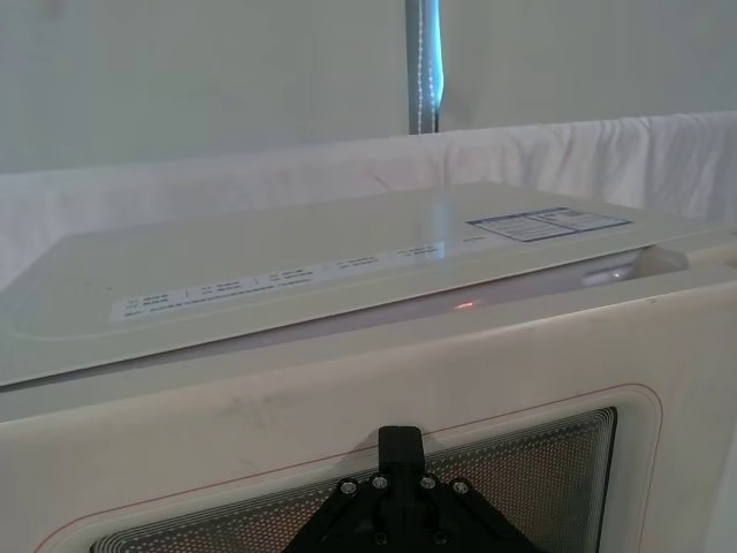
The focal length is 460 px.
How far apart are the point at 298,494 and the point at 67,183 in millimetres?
422

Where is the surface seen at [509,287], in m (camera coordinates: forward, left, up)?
(0.223, -0.067, -0.005)

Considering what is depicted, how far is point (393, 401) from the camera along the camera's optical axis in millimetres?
175

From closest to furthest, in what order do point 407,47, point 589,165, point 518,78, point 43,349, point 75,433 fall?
point 75,433 → point 43,349 → point 589,165 → point 407,47 → point 518,78

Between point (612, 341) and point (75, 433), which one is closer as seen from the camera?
point (75, 433)

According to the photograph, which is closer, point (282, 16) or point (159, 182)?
point (159, 182)

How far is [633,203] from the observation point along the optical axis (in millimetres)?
706

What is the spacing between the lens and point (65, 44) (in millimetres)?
615

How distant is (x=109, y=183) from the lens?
1.495 feet

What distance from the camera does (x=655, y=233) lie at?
0.28 metres

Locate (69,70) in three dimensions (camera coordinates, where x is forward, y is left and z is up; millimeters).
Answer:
(625, 417, 286)

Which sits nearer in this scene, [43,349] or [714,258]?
[43,349]

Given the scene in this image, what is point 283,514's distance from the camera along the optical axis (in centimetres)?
17.8

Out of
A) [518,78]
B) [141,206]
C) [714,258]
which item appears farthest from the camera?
[518,78]

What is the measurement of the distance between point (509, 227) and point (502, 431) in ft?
0.55

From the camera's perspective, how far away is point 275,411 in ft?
0.55

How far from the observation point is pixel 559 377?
0.19 m

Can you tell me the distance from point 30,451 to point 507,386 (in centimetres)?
17.4

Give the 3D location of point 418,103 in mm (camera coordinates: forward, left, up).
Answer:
(803, -83, 308)

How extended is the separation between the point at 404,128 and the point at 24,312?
69.6 cm

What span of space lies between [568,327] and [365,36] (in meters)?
0.70

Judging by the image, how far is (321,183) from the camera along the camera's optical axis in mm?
523

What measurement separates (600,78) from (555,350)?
91.2 cm
